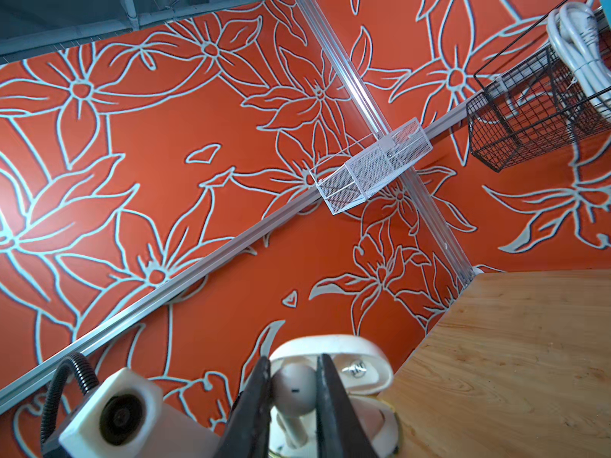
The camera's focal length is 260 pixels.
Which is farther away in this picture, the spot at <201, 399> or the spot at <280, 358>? the spot at <201, 399>
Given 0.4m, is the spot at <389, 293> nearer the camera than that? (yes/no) no
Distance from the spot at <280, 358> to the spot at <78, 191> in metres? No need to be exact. 0.58m
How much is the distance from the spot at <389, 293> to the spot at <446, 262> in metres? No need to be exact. 0.23m
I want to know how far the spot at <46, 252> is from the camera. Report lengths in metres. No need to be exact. 0.44m
